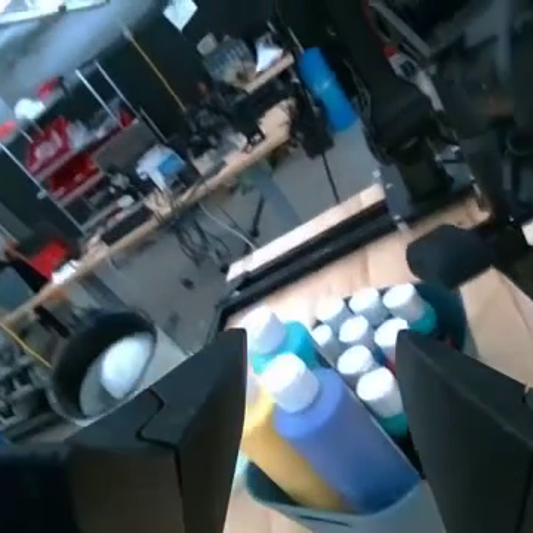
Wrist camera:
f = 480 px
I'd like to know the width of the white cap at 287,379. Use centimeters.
Around 3.4 cm across.
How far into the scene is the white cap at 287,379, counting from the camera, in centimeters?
Close to 27.2 cm.
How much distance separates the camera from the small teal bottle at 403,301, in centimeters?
About 36.8 cm from the camera.
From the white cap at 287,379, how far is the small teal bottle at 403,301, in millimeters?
Approximately 137 mm.
